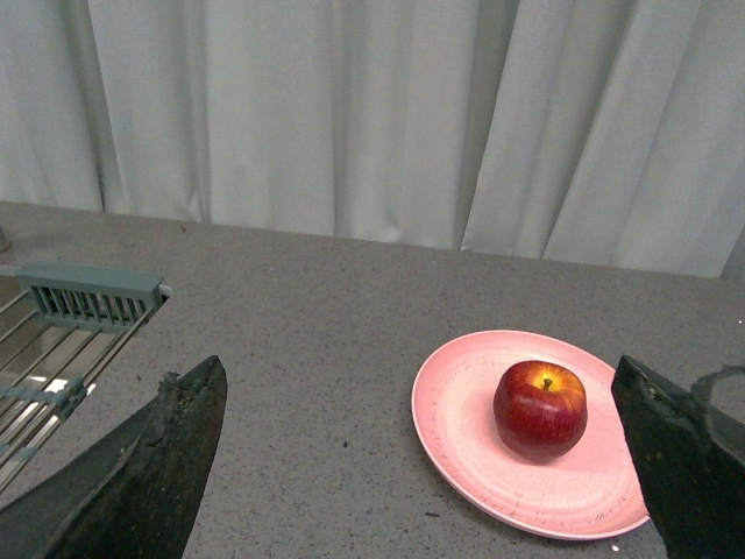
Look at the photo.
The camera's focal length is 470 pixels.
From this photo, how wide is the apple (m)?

0.073 m

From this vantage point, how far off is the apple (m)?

0.373 m

